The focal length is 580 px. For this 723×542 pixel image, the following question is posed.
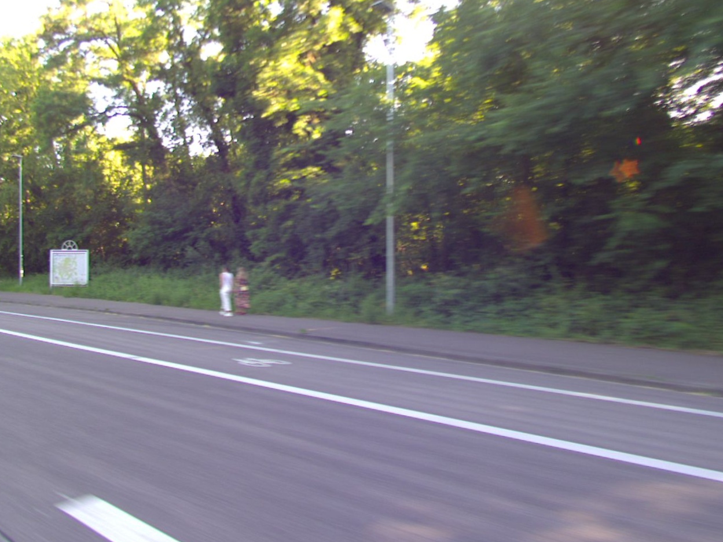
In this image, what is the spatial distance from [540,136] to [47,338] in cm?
1127

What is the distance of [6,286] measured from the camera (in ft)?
117

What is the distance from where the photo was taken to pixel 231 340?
12.9m

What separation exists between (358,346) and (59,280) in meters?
25.8

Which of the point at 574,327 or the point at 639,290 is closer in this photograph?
the point at 574,327

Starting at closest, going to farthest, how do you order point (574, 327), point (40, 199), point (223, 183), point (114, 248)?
point (574, 327), point (223, 183), point (114, 248), point (40, 199)

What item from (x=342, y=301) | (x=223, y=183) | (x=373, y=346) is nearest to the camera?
(x=373, y=346)

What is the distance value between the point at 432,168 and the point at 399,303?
3.99 m

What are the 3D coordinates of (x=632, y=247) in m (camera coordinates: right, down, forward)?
(5.92, -0.52, 13.74)

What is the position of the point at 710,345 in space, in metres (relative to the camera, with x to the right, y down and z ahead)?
(6.38, 1.32, 11.72)

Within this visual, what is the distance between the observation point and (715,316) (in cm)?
1207

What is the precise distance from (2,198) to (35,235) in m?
3.26

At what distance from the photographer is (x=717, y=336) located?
11797mm

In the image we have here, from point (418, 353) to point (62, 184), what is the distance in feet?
115

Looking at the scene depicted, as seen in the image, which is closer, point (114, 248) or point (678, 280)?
point (678, 280)

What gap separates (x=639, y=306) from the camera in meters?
13.2

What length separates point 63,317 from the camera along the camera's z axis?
1856 centimetres

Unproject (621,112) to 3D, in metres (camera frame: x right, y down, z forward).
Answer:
(5.16, -3.11, 12.37)

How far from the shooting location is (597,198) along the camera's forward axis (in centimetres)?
1387

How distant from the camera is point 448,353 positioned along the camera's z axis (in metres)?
11.0

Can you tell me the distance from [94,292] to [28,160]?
19.2m

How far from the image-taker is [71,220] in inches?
1574

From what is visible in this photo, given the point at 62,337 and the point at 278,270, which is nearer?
the point at 62,337
